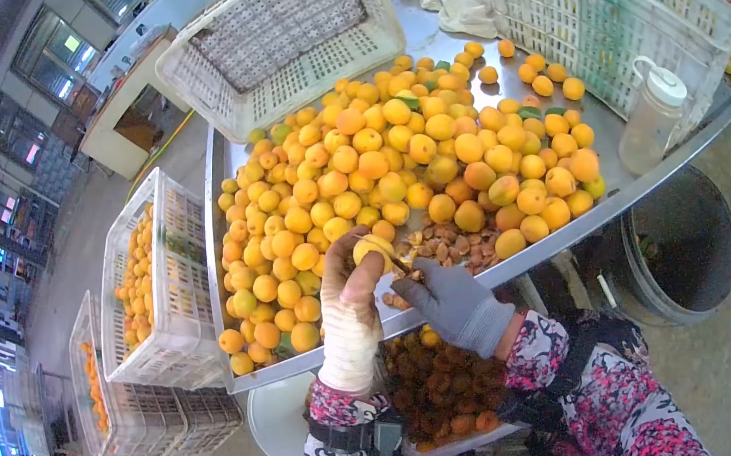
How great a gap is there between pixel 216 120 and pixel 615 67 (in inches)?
34.25

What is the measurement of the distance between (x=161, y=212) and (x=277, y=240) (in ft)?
1.26

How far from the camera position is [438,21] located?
0.68 m

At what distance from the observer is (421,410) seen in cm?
50.2

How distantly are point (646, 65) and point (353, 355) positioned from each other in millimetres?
596

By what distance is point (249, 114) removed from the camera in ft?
2.62

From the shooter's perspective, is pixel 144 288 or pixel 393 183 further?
pixel 144 288

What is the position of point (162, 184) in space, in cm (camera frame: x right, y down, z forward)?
(-53.6, -12.1, 67.6)

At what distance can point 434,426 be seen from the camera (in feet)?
1.56

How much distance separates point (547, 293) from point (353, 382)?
0.64m

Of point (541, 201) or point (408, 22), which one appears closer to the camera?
point (541, 201)

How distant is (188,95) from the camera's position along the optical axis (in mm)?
586

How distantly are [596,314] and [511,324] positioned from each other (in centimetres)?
54.5

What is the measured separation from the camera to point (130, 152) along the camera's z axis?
1.91 metres

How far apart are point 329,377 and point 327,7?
919 millimetres

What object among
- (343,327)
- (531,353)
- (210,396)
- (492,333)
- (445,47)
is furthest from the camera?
(210,396)

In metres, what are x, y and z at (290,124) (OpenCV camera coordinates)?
(-0.174, -0.240, 0.665)

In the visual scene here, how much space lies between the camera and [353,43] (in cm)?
75.2

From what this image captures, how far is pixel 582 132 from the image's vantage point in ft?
1.28

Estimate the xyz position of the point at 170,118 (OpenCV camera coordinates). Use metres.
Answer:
(-1.695, -0.962, 2.143)

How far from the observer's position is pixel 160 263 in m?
0.53

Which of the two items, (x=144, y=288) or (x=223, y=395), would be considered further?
(x=223, y=395)

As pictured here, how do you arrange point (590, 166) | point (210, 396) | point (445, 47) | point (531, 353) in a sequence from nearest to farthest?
point (531, 353), point (590, 166), point (445, 47), point (210, 396)
